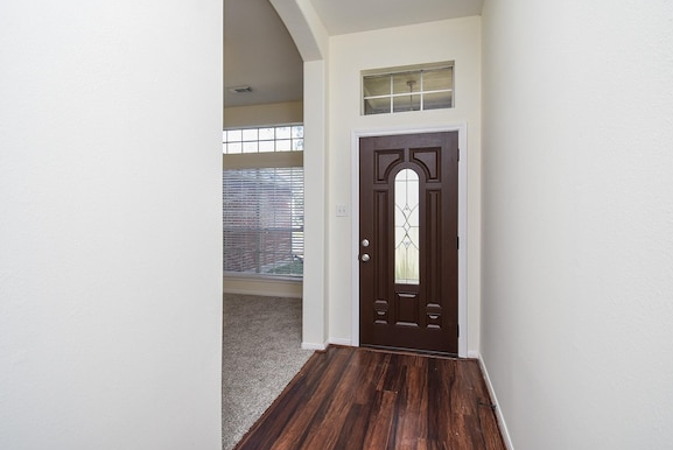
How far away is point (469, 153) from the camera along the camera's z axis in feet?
8.93

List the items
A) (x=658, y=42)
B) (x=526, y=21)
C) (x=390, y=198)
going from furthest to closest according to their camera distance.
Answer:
1. (x=390, y=198)
2. (x=526, y=21)
3. (x=658, y=42)

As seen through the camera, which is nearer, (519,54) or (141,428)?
(141,428)

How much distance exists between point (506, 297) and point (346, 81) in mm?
2357

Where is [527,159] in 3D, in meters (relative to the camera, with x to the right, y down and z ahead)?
(0.89, -0.31, 1.41)

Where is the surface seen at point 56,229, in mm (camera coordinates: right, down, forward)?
(-732, 10, 839)

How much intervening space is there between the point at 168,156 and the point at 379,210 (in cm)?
204

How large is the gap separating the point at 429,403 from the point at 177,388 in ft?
5.23

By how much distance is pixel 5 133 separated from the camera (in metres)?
0.73

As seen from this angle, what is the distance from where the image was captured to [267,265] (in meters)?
5.06

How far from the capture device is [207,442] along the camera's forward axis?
1.45m

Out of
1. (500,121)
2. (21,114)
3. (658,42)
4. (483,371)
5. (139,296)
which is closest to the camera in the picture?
(658,42)

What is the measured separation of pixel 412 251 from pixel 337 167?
3.55 ft

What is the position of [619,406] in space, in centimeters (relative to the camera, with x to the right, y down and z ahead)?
(65, 41, 70)

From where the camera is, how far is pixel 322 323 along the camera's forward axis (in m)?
2.92

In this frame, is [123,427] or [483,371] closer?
[123,427]

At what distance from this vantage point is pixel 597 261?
2.60 ft

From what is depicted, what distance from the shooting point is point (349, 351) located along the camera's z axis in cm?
292

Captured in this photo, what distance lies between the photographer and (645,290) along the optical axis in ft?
2.02

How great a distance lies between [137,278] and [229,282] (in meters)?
4.36

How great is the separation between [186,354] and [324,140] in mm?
2128

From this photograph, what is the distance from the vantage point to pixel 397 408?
2038mm

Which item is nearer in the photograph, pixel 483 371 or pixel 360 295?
pixel 483 371
